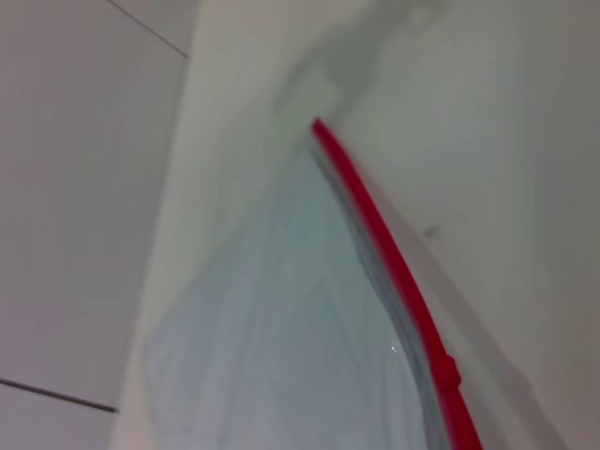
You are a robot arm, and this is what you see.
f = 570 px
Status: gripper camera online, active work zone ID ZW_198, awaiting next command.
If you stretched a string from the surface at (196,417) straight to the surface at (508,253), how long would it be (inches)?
9.1

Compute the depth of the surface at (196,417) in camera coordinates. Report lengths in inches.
14.7

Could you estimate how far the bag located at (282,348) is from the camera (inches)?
13.1

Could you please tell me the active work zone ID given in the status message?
The active work zone ID is ZW_198.

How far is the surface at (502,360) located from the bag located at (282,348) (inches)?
5.5

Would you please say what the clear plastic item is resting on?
The clear plastic item is resting on a pale, smooth surface.

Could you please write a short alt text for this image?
A clear plastic pouch with a red zip edge lies on a pale surface.

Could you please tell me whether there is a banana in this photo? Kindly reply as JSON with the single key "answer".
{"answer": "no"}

